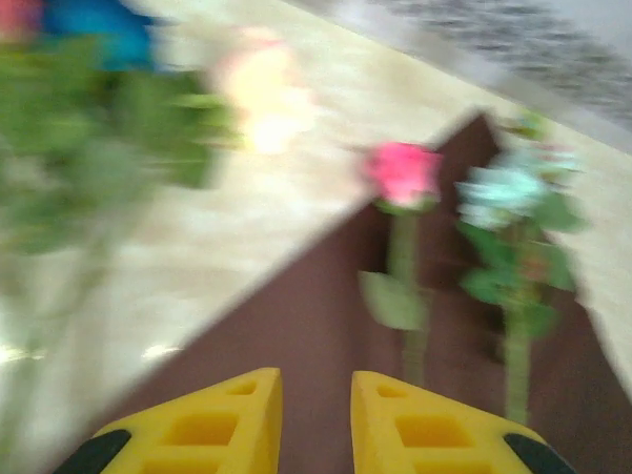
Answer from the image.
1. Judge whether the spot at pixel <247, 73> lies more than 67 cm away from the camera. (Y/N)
N
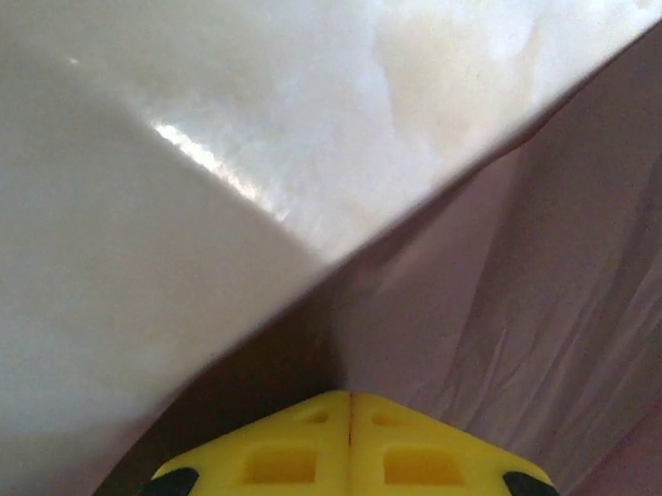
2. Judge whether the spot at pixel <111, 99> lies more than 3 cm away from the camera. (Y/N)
Y
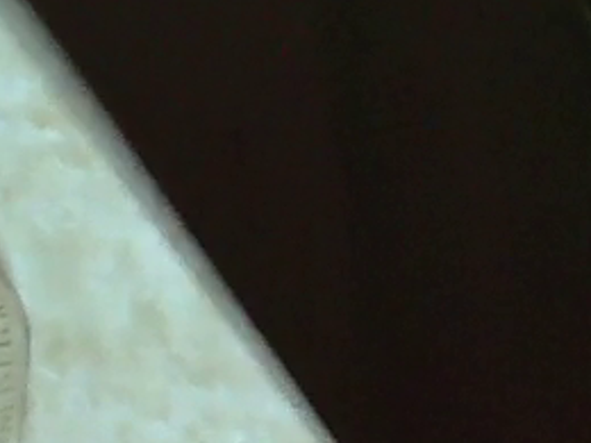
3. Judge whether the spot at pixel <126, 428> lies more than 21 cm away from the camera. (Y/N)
Y
